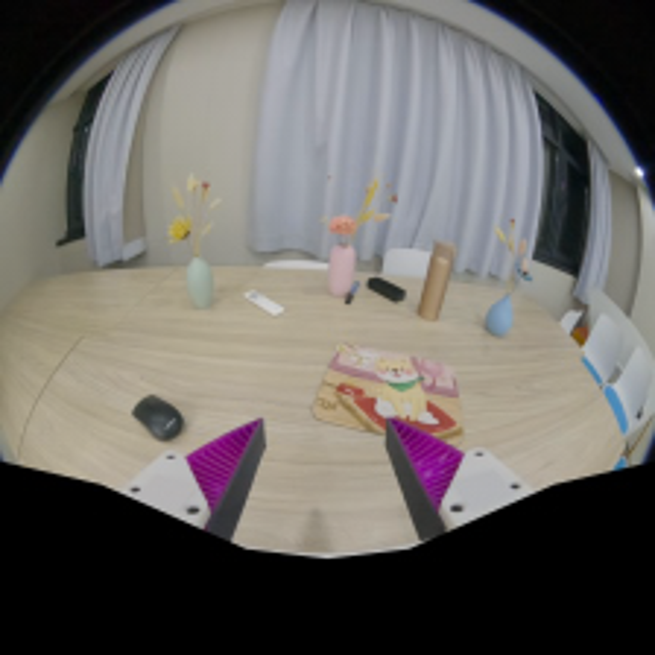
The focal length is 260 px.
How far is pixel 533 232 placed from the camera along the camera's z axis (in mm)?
1080

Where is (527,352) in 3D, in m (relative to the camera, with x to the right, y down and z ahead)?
(0.595, 0.077, 0.583)

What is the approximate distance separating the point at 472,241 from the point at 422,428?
121.7 cm

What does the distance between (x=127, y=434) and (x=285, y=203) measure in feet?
3.715

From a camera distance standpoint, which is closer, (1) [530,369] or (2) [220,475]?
(2) [220,475]

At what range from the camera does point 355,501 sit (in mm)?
266

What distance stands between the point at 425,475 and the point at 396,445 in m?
0.034

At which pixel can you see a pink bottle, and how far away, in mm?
(343, 270), 678 mm

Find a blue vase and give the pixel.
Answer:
(200,282)

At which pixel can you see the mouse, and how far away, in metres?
(159, 416), 0.297 metres

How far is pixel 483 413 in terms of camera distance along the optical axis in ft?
1.300

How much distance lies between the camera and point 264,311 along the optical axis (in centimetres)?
63.3

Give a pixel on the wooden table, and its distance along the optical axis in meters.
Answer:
(118,337), 0.469 meters

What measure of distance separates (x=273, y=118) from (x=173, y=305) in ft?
2.970

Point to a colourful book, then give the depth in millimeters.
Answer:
(390, 375), 470 millimeters

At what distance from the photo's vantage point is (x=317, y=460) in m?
0.315

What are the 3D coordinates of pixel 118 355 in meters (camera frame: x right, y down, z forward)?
(-0.468, 0.064, 0.422)

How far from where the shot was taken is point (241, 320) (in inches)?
23.23

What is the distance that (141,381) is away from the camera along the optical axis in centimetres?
37.9

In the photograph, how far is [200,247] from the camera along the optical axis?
47.72 inches

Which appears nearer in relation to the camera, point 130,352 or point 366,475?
point 366,475

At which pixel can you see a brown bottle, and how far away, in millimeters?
(437, 282), 611 millimeters

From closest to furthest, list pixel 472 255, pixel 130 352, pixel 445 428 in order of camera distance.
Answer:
pixel 445 428 < pixel 130 352 < pixel 472 255
